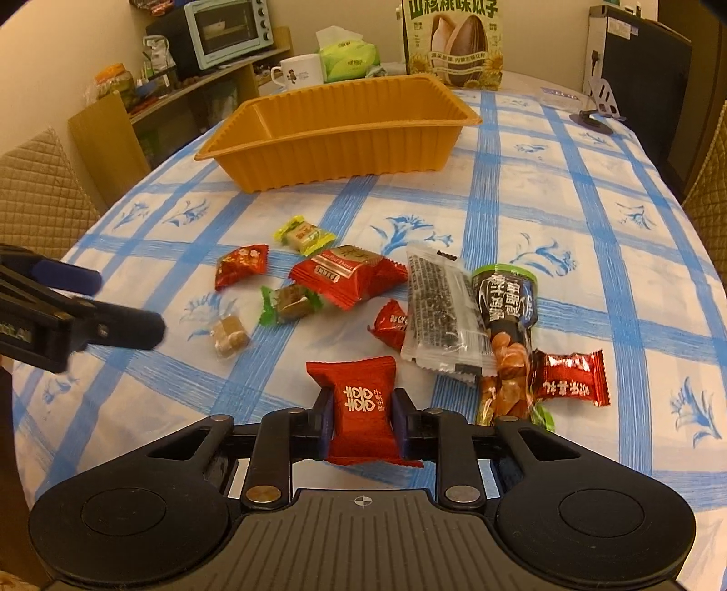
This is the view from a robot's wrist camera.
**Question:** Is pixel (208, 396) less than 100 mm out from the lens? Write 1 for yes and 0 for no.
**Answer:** 0

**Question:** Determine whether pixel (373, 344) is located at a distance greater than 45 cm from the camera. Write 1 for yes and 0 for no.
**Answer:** 0

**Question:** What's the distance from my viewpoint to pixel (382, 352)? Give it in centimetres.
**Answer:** Estimated at 19.8 cm.

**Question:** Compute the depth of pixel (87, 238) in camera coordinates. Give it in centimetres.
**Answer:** 35.2 cm, roughly.

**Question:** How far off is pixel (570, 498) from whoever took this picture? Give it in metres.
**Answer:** Its depth is about 0.049 m.

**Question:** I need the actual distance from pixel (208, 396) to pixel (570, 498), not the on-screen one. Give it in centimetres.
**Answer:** The distance is about 19.5 cm.

